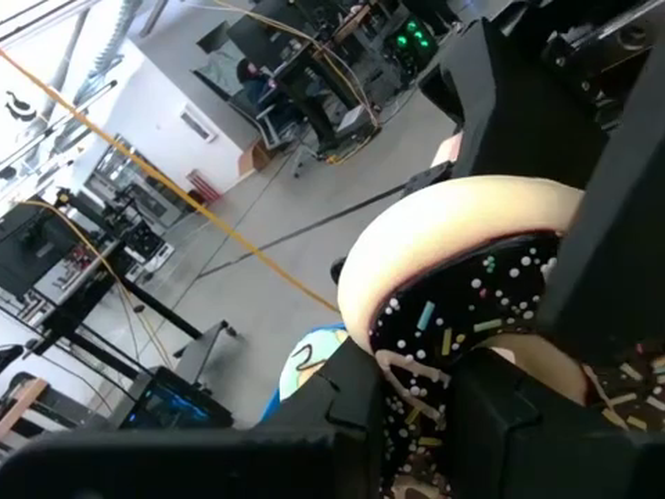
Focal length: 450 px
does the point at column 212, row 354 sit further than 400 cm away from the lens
no
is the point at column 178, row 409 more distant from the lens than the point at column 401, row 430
yes
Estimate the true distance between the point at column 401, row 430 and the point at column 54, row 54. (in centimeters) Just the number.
590.9
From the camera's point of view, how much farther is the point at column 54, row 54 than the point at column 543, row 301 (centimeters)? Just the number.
474.2
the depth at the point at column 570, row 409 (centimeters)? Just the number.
6.1
